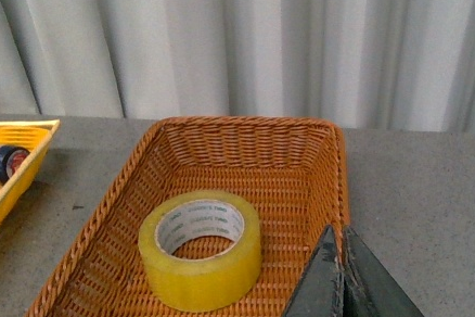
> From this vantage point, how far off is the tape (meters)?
Depth: 0.360 m.
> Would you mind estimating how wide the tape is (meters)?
Around 0.101 m across.
